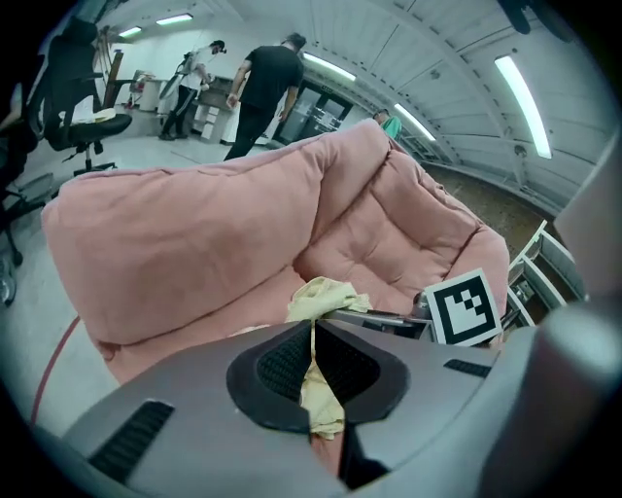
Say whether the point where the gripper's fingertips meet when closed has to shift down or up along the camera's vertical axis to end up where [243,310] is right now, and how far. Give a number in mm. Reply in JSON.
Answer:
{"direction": "down", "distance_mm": 43}

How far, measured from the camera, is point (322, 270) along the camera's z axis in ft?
1.11

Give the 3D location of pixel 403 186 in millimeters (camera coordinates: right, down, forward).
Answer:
(244, -165, 338)

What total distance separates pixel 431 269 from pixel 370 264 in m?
0.17

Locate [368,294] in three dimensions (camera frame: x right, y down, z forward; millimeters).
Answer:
(139, 114, 341)

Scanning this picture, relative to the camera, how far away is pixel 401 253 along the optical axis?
354 millimetres

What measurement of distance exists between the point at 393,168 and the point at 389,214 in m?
0.13

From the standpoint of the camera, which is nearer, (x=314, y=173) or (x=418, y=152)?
(x=314, y=173)

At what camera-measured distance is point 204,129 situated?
179.1 cm

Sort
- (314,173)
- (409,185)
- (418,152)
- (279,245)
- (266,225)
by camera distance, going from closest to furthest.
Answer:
(266,225) < (279,245) < (314,173) < (409,185) < (418,152)

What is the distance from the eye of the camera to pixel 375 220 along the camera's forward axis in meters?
0.36

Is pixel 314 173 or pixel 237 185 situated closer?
pixel 237 185

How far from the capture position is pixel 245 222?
0.535 ft

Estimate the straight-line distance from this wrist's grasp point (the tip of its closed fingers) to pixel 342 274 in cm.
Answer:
24.3

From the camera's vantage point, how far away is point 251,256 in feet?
0.62

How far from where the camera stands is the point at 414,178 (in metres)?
0.33

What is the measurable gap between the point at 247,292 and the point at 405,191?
43.5 cm

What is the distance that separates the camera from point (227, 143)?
234.0cm

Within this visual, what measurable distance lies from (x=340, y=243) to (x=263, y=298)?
0.21 metres

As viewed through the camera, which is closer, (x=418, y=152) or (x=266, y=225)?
(x=266, y=225)

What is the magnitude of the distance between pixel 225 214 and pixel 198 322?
146 mm

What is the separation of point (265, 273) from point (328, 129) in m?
5.12

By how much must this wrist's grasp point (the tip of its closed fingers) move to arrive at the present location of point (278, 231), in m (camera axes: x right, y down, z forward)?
(-0.060, -0.078, 0.111)

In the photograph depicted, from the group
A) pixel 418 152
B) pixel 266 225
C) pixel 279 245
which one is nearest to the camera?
pixel 266 225

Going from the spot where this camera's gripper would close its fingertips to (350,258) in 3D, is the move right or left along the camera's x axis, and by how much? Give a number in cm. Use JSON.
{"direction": "right", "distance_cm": 8.6}

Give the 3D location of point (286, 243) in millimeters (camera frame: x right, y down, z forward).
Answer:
(-45, -8, 250)

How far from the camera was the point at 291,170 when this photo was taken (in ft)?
0.76
